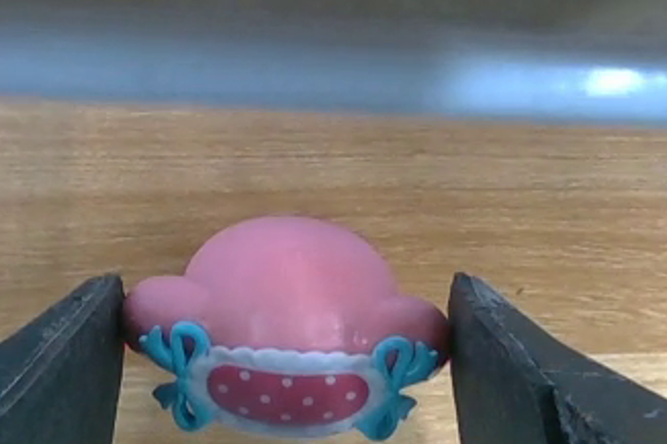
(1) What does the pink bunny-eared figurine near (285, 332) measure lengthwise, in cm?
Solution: 5.5
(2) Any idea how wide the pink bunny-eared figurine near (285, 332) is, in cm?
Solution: 3.6
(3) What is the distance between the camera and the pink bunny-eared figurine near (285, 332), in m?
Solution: 0.128
